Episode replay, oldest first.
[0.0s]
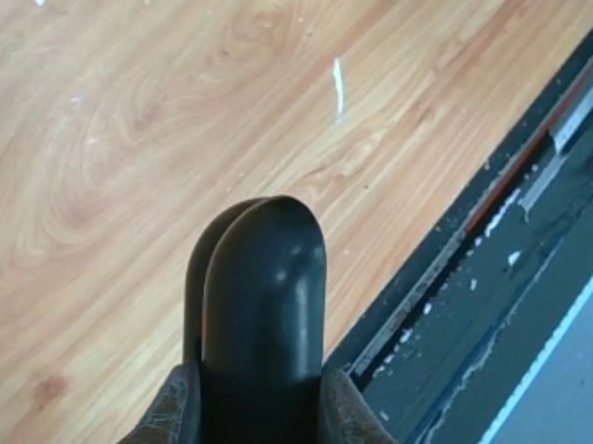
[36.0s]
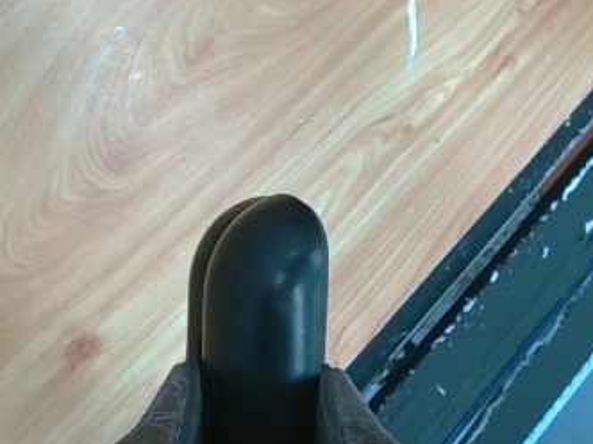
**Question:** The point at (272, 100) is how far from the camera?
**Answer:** 34 centimetres.

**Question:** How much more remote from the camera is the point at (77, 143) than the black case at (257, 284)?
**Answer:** 16 centimetres.

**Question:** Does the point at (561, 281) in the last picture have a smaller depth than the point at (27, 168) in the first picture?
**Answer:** No.

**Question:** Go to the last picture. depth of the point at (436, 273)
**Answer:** 42 centimetres.

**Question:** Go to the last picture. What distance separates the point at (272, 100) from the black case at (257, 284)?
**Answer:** 21 centimetres.

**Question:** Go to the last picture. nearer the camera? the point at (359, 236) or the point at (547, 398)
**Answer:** The point at (359, 236).

